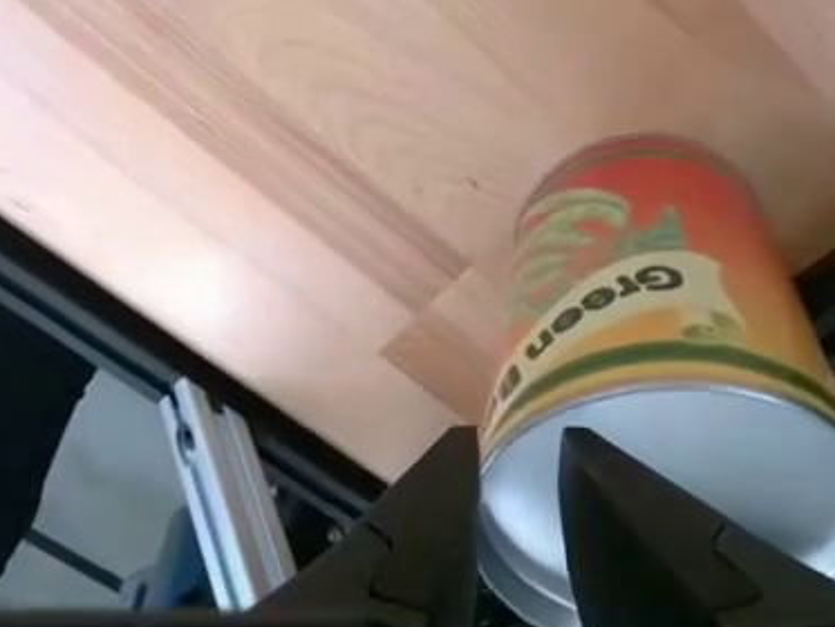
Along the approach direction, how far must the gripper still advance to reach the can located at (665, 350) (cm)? about 0.9 cm
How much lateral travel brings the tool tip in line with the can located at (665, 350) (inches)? 0.9 in to the right
